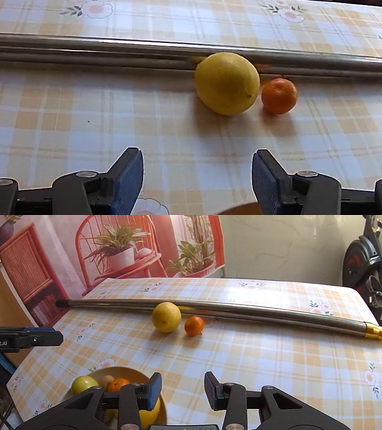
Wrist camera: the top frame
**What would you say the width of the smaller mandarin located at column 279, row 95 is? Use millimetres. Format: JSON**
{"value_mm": 37}

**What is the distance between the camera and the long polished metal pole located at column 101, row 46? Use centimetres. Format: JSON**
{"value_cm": 36.2}

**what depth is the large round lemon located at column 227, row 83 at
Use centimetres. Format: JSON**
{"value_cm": 33.2}

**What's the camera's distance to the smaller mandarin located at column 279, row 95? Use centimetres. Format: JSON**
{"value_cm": 36.1}

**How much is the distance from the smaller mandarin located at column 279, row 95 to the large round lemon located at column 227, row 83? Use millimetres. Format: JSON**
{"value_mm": 62}

